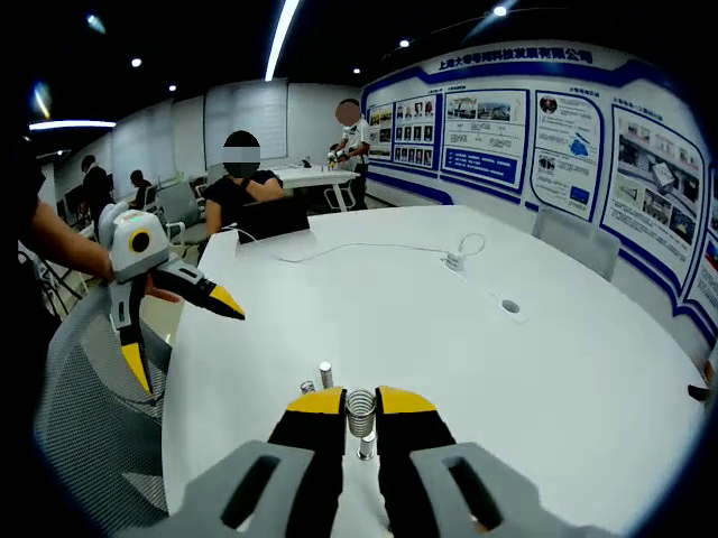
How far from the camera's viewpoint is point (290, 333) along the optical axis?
337 millimetres

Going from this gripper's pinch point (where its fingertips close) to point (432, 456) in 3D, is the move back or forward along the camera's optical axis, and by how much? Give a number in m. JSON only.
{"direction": "back", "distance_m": 0.077}

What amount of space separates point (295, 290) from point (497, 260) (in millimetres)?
523

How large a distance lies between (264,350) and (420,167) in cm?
332.1

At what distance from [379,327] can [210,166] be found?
4367mm

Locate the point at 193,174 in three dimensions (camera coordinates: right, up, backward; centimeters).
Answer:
(-324.7, 198.1, -333.9)

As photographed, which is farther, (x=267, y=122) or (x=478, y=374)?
(x=267, y=122)

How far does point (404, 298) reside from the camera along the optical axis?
1.378ft

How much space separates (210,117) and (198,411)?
4.989m

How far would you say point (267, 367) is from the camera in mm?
279

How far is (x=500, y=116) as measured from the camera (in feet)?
5.293

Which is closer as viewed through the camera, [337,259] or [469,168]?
[337,259]

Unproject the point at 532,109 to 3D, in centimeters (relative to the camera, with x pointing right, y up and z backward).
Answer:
(150.6, 150.2, -127.5)

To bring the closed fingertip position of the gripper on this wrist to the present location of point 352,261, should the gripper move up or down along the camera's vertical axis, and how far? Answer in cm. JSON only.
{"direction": "up", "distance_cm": 9.8}

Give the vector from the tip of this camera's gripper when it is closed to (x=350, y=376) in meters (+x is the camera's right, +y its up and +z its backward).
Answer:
(-0.020, -0.061, -0.150)

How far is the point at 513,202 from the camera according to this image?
1872mm

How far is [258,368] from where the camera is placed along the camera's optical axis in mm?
275

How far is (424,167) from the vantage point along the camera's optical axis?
2.939 m

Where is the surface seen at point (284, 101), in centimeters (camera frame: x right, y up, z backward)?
(-151.5, 339.1, -342.3)

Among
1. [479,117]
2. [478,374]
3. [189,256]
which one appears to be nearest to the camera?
[478,374]

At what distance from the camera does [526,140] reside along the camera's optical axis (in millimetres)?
1484

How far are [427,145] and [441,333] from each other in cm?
311.4

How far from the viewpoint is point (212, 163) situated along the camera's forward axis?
3.441 metres

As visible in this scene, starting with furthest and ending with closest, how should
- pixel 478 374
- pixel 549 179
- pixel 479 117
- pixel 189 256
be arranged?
pixel 189 256 → pixel 479 117 → pixel 549 179 → pixel 478 374

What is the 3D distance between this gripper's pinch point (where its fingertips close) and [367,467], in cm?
13.2

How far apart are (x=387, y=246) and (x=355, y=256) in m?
0.106

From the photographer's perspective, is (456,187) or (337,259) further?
(456,187)
